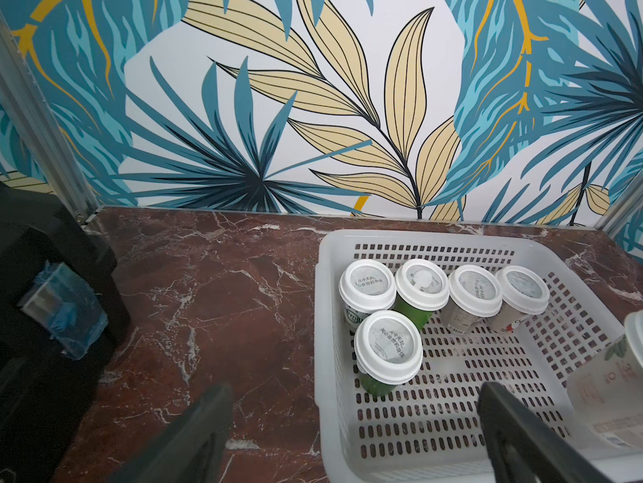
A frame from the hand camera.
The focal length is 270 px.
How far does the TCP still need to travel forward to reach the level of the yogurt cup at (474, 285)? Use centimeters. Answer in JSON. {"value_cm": 24.1}
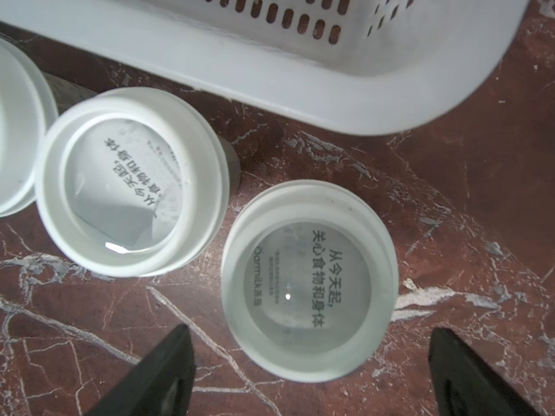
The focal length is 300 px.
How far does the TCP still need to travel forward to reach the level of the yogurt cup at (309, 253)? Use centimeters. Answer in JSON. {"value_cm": 3.1}
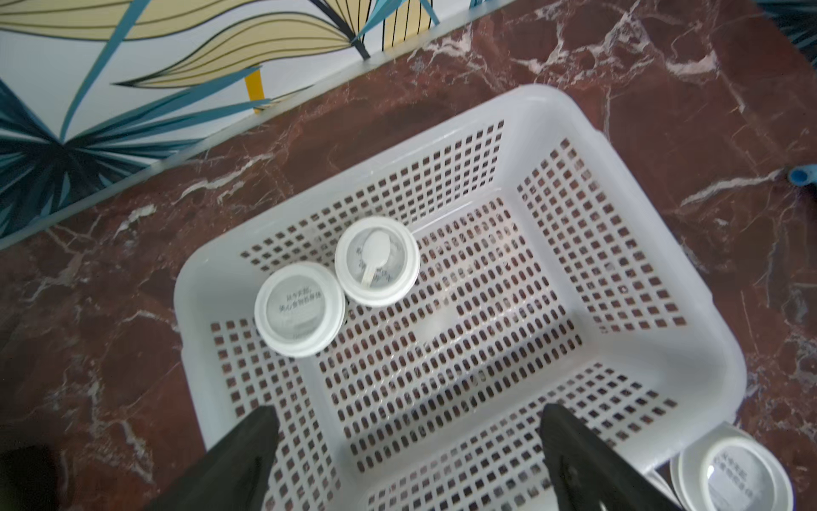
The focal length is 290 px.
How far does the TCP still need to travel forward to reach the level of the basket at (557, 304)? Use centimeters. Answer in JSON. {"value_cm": 18.4}
